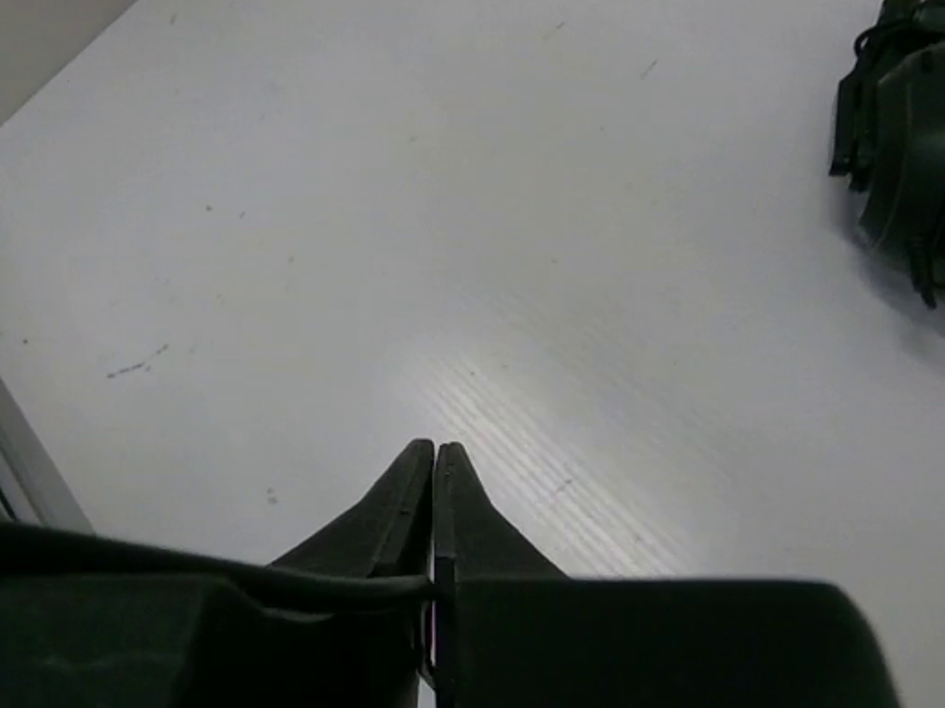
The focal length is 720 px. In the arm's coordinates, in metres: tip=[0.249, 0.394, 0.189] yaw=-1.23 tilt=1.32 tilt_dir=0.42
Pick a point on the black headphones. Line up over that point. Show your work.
Black headphones: at (927, 108)
Going straight down, the gripper lands at: (570, 579)
Offset right in the picture ≈ 0.150 m
Offset up in the picture ≈ 0.148 m
Picture right, in the arm's axes = (cos(yaw), sin(yaw)) = (cos(-1.23), sin(-1.23)) = (0.334, -0.942)
Picture up, in the arm's axes = (-sin(yaw), cos(yaw)) = (0.942, 0.334)
Move = offset right * picture right + offset up * picture up = 0.150 * (0.334, -0.942) + 0.148 * (0.942, 0.334) = (0.190, -0.092) m
Goal = tip + move = (0.249, 0.394) + (0.190, -0.092) = (0.439, 0.302) m
Distance to move = sqrt(0.190^2 + (-0.092)^2) = 0.211 m
Lined up before the move (within 0.02 m)? 0.211 >= 0.02, so no
